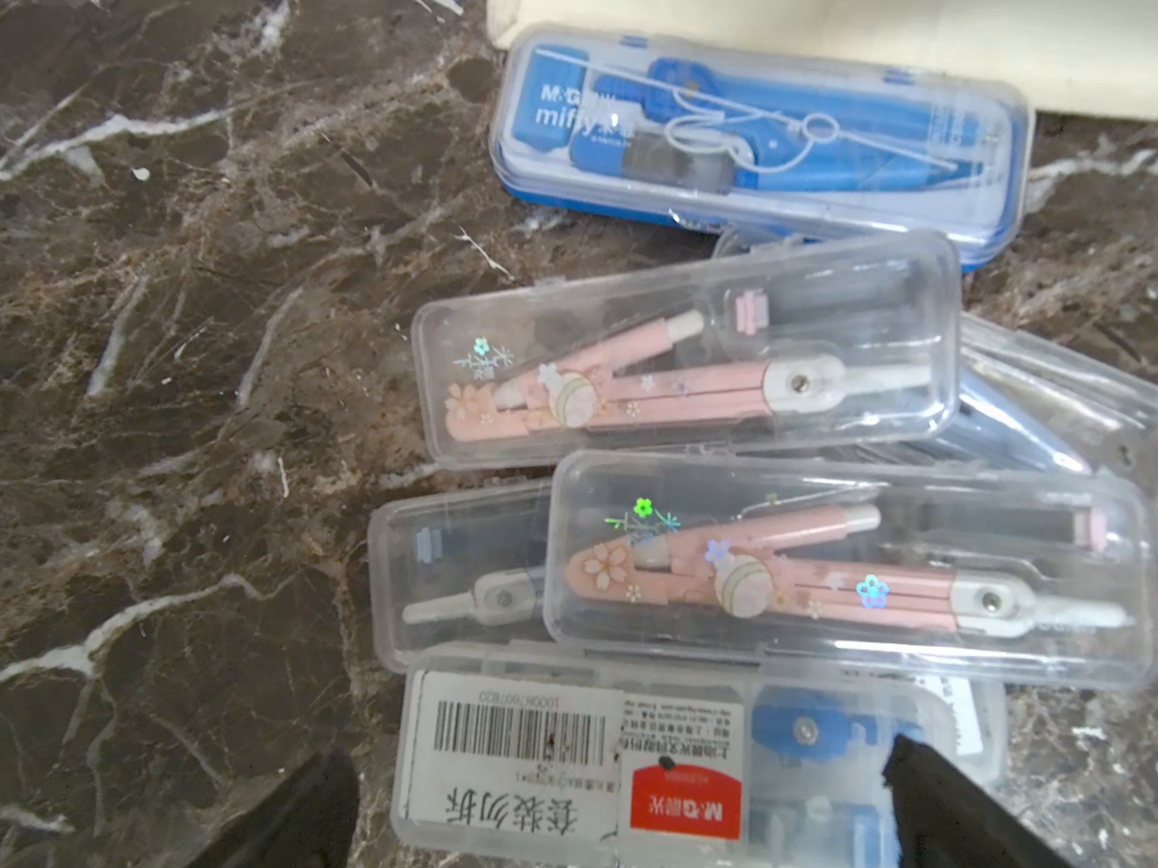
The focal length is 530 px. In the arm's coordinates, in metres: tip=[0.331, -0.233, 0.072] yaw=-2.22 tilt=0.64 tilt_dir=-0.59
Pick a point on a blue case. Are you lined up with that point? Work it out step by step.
Blue case: pixel (661, 130)
Spot straight below the gripper: (627, 735)
Offset right in the image ≈ 0.012 m
Offset up in the image ≈ 0.157 m
Image right, in the arm's axes = (cos(yaw), sin(yaw)) = (cos(-2.22), sin(-2.22)) = (-0.605, -0.797)
Image up, in the arm's axes = (-sin(yaw), cos(yaw)) = (0.797, -0.605)
Move = offset right × image right + offset up × image up = 0.012 × (-0.605, -0.797) + 0.157 × (0.797, -0.605) = (0.118, -0.105) m
Target = tip + move = (0.331, -0.233) + (0.118, -0.105) = (0.449, -0.338) m
Length of the move = √(0.118² + (-0.105)²) = 0.158 m
Lined up (within 0.02 m)? 0.158 ≥ 0.02, so no
